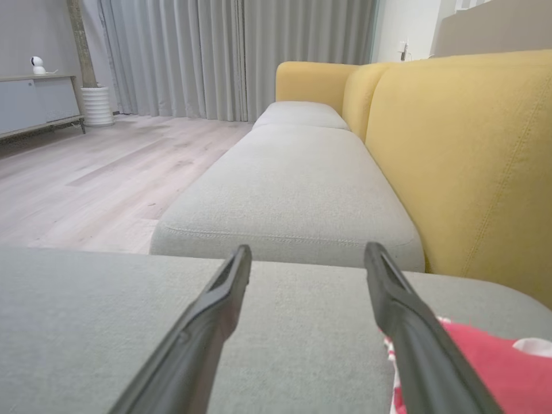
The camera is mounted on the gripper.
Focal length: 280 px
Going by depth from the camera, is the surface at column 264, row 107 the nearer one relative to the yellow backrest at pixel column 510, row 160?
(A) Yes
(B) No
B
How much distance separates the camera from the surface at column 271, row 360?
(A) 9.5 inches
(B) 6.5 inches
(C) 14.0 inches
A
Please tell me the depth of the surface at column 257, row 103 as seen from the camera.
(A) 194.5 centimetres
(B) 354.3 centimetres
B
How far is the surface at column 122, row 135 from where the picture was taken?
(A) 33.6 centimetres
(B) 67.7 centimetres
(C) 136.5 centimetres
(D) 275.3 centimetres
D
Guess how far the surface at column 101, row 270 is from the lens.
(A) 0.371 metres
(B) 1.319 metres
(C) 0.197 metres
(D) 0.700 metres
A
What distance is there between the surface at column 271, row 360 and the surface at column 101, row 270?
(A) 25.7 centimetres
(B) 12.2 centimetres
A
